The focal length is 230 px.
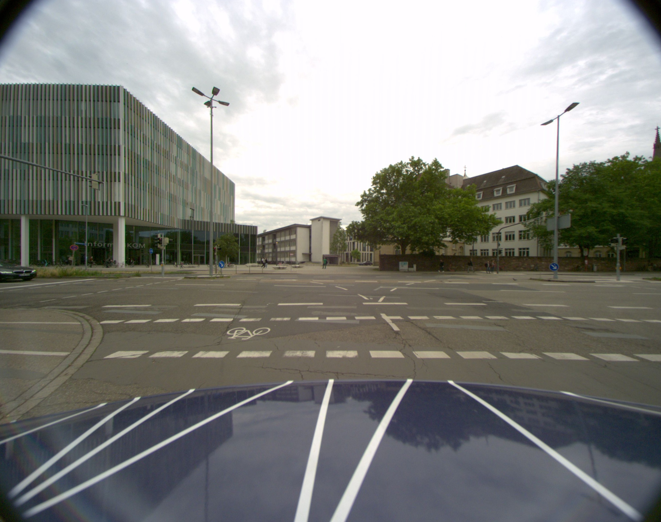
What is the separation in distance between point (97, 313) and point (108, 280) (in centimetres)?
1282

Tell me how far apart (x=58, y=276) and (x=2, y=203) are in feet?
120

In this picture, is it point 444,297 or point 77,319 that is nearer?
point 77,319

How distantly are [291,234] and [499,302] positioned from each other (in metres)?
62.7

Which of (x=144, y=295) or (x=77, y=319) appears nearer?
(x=77, y=319)

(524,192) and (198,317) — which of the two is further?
(524,192)

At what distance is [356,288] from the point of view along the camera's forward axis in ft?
40.6

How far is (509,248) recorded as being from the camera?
157 ft

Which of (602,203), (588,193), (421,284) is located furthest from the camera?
(588,193)

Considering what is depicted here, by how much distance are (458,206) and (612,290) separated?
1926 cm

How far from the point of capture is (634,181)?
33.2 meters

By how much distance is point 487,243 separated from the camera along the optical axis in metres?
51.1

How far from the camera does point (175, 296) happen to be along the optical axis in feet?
34.3

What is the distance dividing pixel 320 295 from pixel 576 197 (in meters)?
45.1

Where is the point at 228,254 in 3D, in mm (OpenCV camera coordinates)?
(-16870, -1501, 38039)

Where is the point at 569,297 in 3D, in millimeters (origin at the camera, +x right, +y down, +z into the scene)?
(9996, 1412, 9772)

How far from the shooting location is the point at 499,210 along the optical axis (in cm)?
4904

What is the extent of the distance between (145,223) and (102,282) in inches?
1368

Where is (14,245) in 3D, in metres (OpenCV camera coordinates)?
(-54.63, -3.13, 39.95)

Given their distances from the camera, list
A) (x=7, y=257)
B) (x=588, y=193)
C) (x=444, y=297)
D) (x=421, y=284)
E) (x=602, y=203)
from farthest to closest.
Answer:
(x=7, y=257), (x=588, y=193), (x=602, y=203), (x=421, y=284), (x=444, y=297)

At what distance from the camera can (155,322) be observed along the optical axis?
621 centimetres

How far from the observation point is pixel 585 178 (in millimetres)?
34875

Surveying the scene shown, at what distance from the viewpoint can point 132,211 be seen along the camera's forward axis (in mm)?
37636
